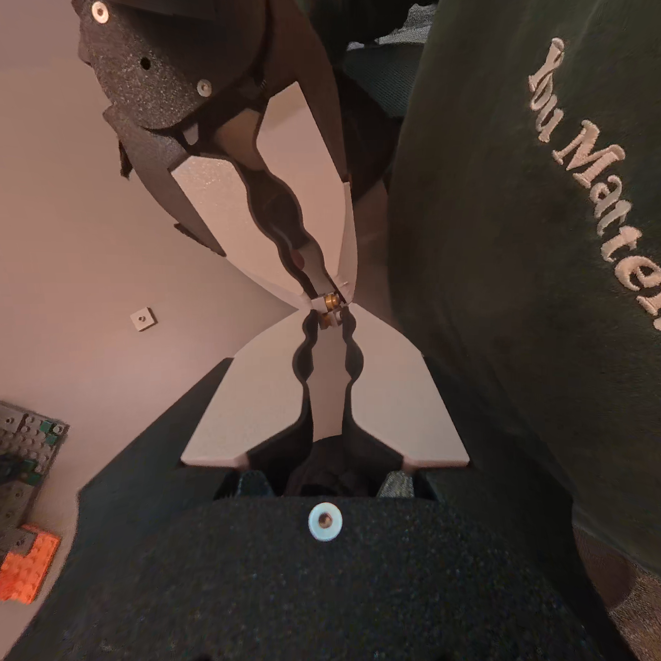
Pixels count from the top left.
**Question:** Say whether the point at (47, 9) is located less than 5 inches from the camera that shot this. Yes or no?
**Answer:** no

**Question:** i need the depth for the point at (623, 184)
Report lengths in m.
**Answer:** 0.099 metres

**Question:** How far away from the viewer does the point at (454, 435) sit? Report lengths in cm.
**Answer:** 6.9 centimetres

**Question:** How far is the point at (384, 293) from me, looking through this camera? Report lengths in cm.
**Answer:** 25.1 centimetres

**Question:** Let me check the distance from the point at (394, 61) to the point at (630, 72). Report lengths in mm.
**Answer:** 317 millimetres

